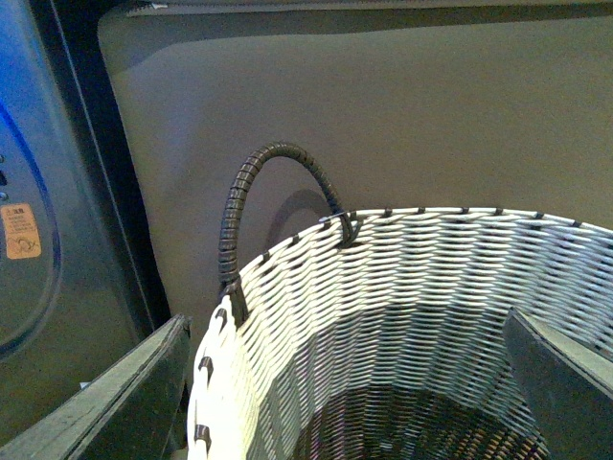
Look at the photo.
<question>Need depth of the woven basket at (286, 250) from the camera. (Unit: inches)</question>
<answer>12.0 in</answer>
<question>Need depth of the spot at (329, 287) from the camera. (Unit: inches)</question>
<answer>14.3 in</answer>
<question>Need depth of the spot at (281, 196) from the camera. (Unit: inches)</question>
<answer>14.6 in</answer>
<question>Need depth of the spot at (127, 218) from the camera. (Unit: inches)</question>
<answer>15.7 in</answer>
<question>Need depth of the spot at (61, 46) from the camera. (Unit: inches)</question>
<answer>12.0 in</answer>
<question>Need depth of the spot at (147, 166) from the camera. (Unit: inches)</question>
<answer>14.3 in</answer>
